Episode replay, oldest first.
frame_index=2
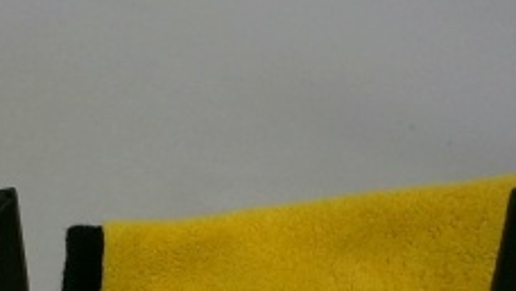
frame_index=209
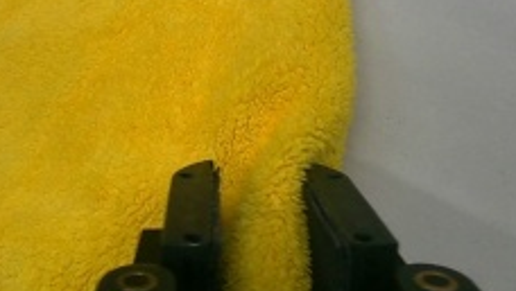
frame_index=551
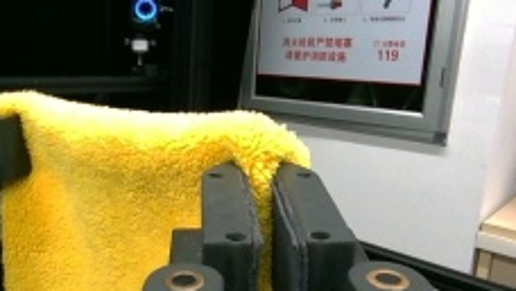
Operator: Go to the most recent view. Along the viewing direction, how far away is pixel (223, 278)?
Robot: 0.075 m.
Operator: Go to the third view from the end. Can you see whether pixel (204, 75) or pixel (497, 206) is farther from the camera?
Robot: Pixel (204, 75).
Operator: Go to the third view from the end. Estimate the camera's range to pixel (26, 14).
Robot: 0.293 m.
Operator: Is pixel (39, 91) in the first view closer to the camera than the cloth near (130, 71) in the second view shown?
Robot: Nope.
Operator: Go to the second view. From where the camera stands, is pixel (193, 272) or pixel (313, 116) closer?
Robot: Pixel (193, 272).
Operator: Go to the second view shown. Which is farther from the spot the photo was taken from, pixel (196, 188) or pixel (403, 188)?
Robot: Pixel (403, 188).
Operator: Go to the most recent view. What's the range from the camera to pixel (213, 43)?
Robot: 1.334 m.
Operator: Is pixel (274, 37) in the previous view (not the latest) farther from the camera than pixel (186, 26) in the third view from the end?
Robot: Nope.
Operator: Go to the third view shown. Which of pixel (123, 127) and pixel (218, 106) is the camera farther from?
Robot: Pixel (218, 106).
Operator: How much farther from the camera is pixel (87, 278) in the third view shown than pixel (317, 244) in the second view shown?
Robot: 0.096 m.
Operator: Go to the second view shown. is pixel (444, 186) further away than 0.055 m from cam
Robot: Yep.
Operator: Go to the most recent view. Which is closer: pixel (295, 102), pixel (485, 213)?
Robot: Pixel (485, 213).
